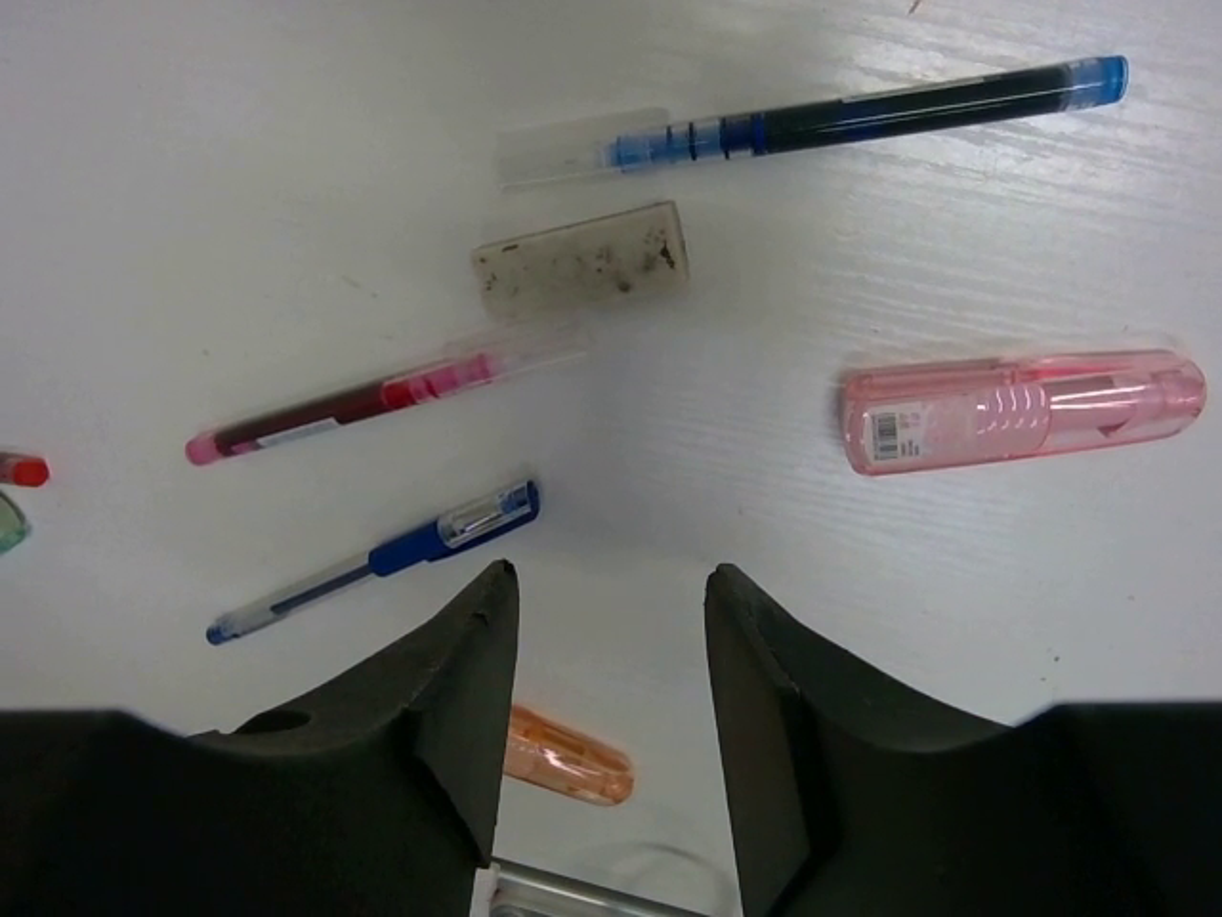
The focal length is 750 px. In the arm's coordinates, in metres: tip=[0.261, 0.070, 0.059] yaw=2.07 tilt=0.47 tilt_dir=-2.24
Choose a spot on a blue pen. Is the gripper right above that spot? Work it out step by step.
Blue pen: at (489, 516)
Where the gripper would land: (663, 435)
Offset right in the picture ≈ -0.053 m
Offset up in the picture ≈ -0.029 m
Picture right, in the arm's axes = (cos(yaw), sin(yaw)) = (cos(2.07), sin(2.07)) = (-0.479, 0.878)
Picture up, in the arm's axes = (-sin(yaw), cos(yaw)) = (-0.878, -0.479)
Move = offset right · picture right + offset up · picture up = -0.053 · (-0.479, 0.878) + (-0.029) · (-0.878, -0.479) = (0.051, -0.033) m
Target = tip + move = (0.261, 0.070) + (0.051, -0.033) = (0.312, 0.037) m
Distance to move = √(0.051² + (-0.033)²) = 0.061 m
Lined up (within 0.02 m)? 0.061 ≥ 0.02, so no
